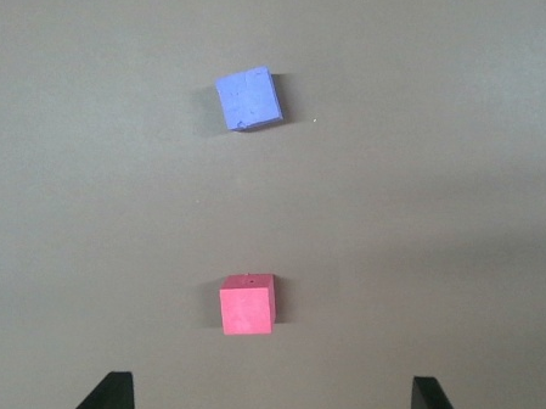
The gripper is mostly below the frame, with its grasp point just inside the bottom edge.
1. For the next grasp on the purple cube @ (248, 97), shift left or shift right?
left
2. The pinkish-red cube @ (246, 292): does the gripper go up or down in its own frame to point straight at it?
down
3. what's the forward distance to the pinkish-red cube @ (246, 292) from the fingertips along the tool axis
40.6 centimeters
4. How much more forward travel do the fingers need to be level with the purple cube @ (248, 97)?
38.8 centimeters
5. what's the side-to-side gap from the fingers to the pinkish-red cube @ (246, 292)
left 5.9 centimeters
